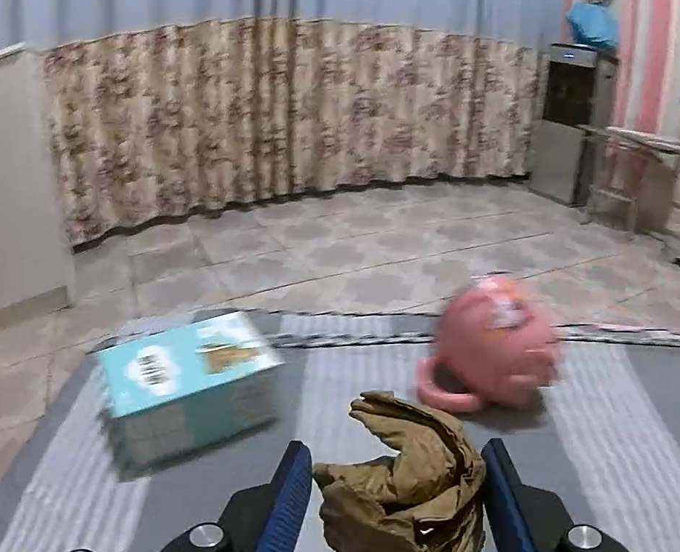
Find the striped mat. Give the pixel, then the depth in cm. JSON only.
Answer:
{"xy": [612, 431], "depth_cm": 25.8}

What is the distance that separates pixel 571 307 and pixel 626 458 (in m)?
1.299

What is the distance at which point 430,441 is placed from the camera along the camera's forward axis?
10.0 centimetres

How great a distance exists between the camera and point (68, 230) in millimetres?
1812

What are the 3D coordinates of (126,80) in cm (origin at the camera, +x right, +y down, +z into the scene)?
(-96.9, -90.1, 172.5)

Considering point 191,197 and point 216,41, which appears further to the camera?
point 191,197

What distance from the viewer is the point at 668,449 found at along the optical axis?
23.7 cm

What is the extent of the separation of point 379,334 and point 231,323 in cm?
12.6

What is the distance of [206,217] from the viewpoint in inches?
86.31

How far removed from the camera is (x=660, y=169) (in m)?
1.936

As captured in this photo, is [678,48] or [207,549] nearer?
[207,549]

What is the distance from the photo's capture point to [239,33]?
1.853 meters

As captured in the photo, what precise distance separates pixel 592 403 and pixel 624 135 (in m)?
2.362

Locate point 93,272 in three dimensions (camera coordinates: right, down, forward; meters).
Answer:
(-1.031, -0.048, 1.682)

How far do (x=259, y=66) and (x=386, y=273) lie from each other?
1195 mm

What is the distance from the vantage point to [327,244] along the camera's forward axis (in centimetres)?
184.0

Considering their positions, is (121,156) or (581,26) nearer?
(121,156)

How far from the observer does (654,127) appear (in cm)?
212.8
